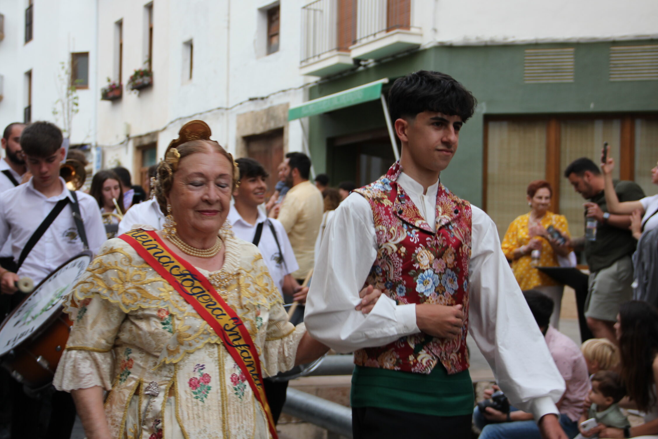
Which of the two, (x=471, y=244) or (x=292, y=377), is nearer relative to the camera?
(x=471, y=244)

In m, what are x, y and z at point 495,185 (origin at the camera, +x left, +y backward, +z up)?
(-2.76, -13.34, 0.57)

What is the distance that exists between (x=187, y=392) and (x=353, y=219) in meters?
0.82

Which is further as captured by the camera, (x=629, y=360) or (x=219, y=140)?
(x=219, y=140)

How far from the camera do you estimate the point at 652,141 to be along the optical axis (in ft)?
40.9

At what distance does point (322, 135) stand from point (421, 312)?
14017 mm

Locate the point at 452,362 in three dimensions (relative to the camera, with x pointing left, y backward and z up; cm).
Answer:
(-43, -280, -49)

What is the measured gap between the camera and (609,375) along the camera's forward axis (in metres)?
4.70

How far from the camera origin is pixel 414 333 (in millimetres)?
2702

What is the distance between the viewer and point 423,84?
9.47ft

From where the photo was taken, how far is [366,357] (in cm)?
281

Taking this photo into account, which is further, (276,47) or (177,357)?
(276,47)

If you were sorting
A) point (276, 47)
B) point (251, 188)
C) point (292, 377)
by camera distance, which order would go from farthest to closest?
point (276, 47) → point (251, 188) → point (292, 377)

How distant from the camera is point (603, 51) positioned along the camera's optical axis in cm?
1237

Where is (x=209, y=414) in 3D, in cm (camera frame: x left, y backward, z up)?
(41, -273, -66)

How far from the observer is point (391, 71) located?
46.7ft

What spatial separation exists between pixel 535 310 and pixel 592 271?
8.29 ft

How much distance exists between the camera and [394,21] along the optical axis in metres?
14.2

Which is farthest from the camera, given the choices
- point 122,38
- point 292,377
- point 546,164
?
point 122,38

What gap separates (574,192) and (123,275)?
11.2 meters

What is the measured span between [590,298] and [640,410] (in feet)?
9.36

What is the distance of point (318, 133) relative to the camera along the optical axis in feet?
54.7

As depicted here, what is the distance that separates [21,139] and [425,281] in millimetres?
3319
